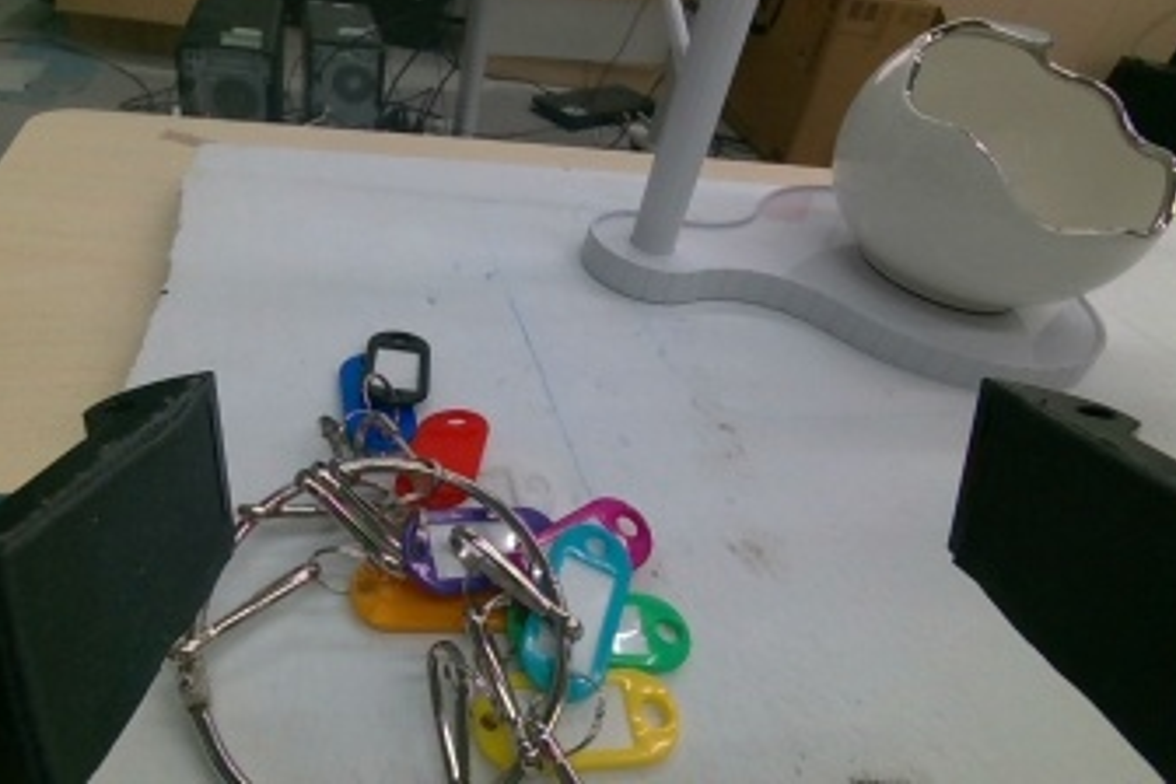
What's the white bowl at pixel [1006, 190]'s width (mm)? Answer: 127mm
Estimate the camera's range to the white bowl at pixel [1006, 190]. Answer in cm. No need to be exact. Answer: 29cm
